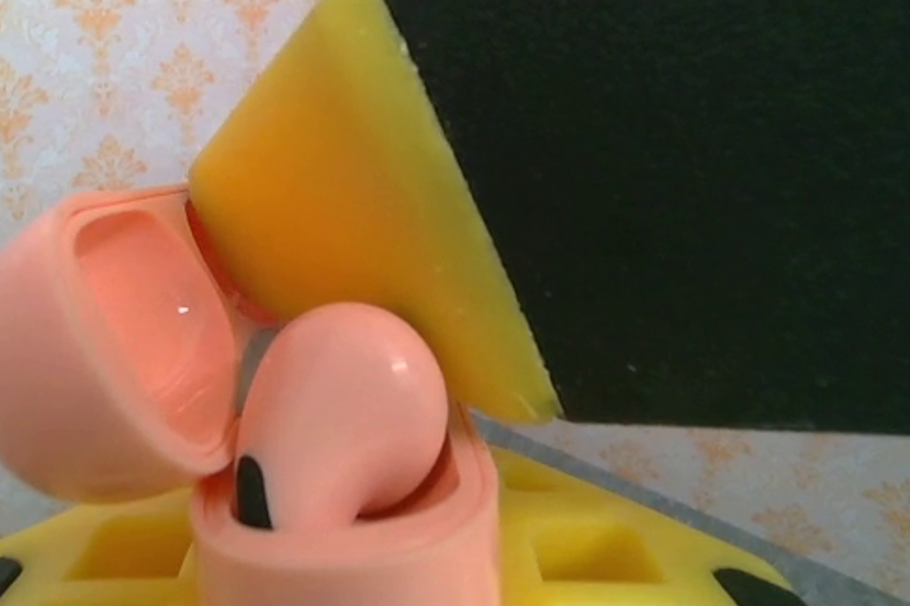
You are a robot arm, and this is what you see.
The seated pink earbud has a width of 1.6 cm.
In this image, the depth of the salmon-pink plastic charging case seen at (105, 336) is roughly 5.1 cm.
The camera is separated from the seated pink earbud by 5.3 cm.
